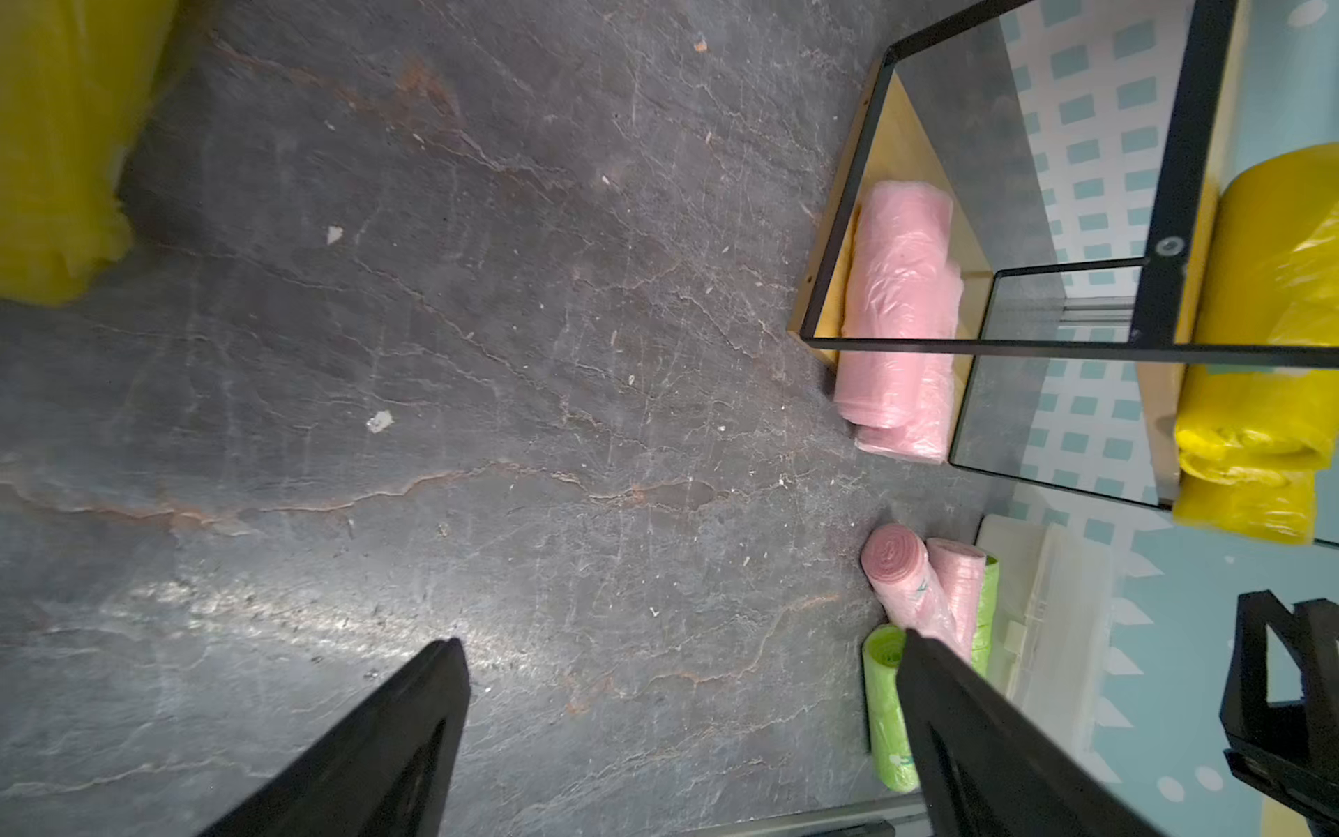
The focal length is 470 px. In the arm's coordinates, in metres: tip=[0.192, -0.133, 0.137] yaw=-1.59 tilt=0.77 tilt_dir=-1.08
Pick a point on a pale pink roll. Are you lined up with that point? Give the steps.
Pale pink roll: at (899, 257)
Where the gripper would land, going straight down: (474, 509)
Gap right in the picture ~ 0.247 m
Gap up in the picture ~ 0.113 m
Picture right, in the arm's axes = (cos(yaw), sin(yaw)) = (cos(-1.59), sin(-1.59)) = (-0.019, -1.000)
Picture up, in the arm's axes = (-sin(yaw), cos(yaw)) = (1.000, -0.019)
Move = gap right * picture right + gap up * picture up = 0.247 * (-0.019, -1.000) + 0.113 * (1.000, -0.019) = (0.108, -0.249) m
Goal = tip + move = (0.192, -0.133) + (0.108, -0.249) = (0.300, -0.382) m
Distance to move = sqrt(0.108**2 + (-0.249)**2) = 0.271 m
Lined up (within 0.02 m)? 0.271 >= 0.02, so no
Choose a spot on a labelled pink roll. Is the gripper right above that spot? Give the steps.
Labelled pink roll: at (918, 443)
Where the gripper would land, going straight down: (474, 509)
Gap right in the picture ~ 0.278 m
Gap up in the picture ~ -0.003 m
Picture right, in the arm's axes = (cos(yaw), sin(yaw)) = (cos(-1.59), sin(-1.59)) = (-0.019, -1.000)
Picture up, in the arm's axes = (-sin(yaw), cos(yaw)) = (1.000, -0.019)
Move = gap right * picture right + gap up * picture up = 0.278 * (-0.019, -1.000) + (-0.003) * (1.000, -0.019) = (-0.008, -0.278) m
Goal = tip + move = (0.192, -0.133) + (-0.008, -0.278) = (0.184, -0.411) m
Distance to move = sqrt((-0.008)**2 + (-0.278)**2) = 0.278 m
Lined up (within 0.02 m)? 0.278 >= 0.02, so no
